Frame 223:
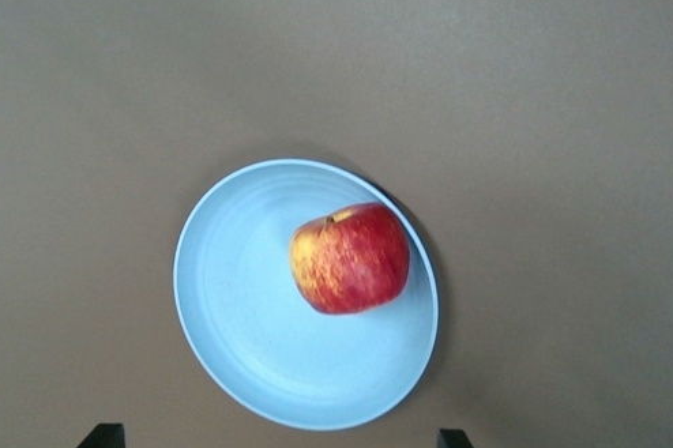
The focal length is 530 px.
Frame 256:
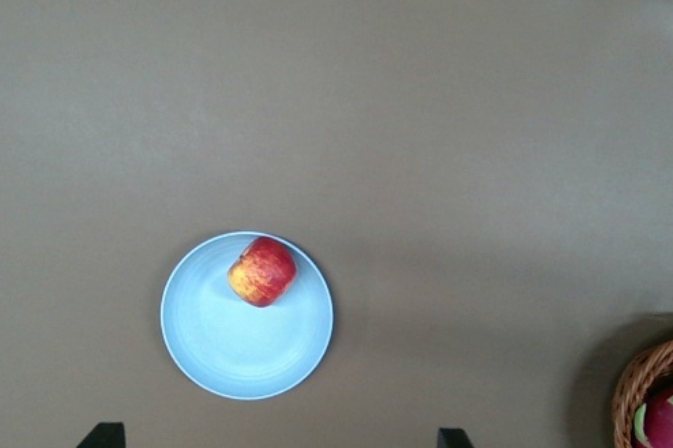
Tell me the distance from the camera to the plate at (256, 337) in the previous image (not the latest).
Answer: 41.2 cm
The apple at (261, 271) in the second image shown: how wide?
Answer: 7.2 cm
